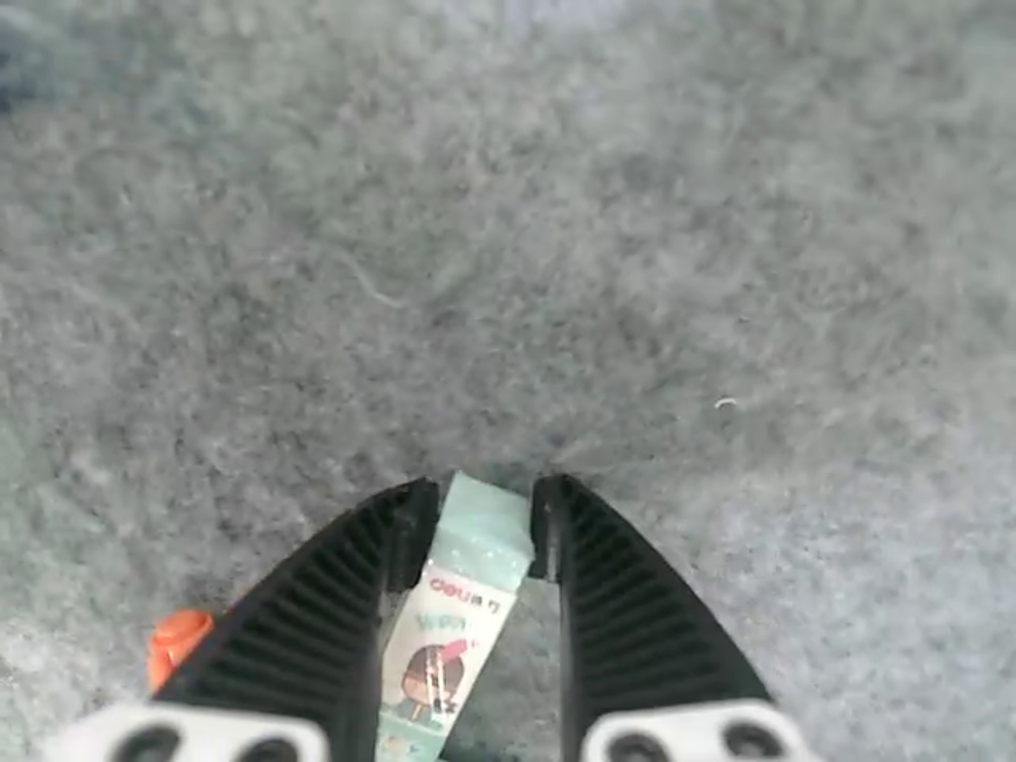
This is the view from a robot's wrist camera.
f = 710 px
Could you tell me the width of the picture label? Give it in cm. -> That'd be about 1.7 centimeters.
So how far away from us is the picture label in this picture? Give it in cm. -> Looks like 12.1 centimeters.
